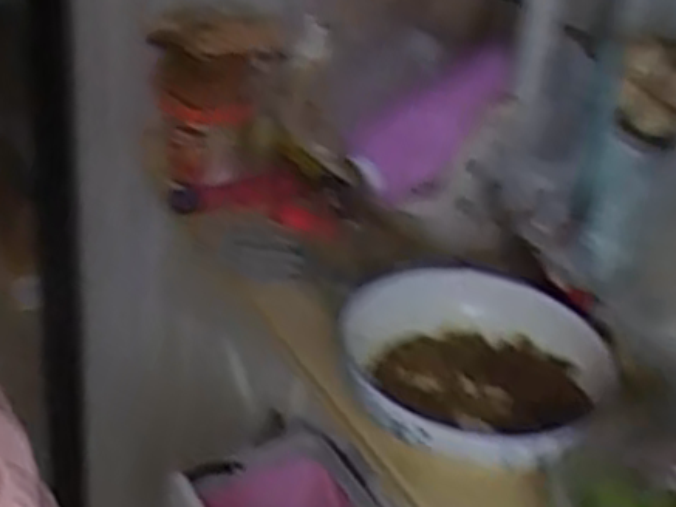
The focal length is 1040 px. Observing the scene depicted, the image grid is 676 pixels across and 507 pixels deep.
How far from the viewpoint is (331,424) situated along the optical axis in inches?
39.89

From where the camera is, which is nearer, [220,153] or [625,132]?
[625,132]

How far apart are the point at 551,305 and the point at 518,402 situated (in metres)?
0.10

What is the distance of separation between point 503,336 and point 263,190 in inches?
13.61

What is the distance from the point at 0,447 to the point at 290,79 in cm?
89.9

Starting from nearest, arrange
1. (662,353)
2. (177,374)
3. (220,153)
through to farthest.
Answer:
(662,353)
(220,153)
(177,374)

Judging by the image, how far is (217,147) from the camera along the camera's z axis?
3.677 feet

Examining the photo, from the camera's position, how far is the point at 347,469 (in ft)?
3.24

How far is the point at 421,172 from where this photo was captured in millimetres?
1001

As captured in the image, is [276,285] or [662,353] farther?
[276,285]

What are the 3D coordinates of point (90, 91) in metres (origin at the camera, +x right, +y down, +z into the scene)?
(-0.286, -0.187, 1.193)

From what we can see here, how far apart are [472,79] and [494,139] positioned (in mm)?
64

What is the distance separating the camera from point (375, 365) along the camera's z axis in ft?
3.08

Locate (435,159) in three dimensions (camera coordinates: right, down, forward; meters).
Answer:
(0.091, -0.088, 0.991)

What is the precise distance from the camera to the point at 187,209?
112.1 cm

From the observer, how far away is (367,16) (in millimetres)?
1120

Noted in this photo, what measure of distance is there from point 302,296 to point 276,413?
0.18 metres

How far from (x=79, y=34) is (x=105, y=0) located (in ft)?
0.15

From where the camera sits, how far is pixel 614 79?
1.01 m

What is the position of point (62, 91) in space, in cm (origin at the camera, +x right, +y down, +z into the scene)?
(-31.3, -18.4, 117.5)

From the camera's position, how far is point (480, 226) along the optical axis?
1053mm

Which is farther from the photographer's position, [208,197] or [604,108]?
[208,197]

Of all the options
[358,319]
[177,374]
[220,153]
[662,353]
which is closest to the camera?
[662,353]
